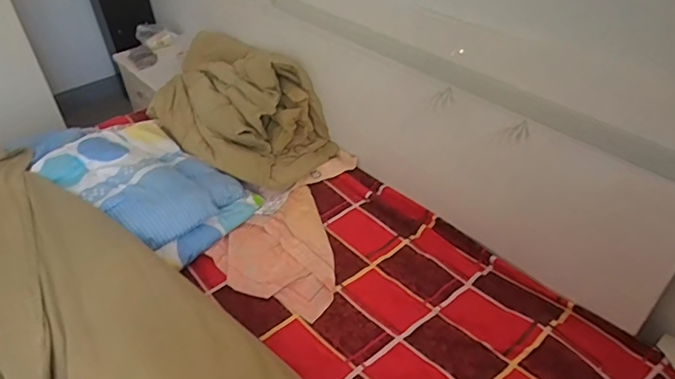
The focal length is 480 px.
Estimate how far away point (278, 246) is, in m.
1.302
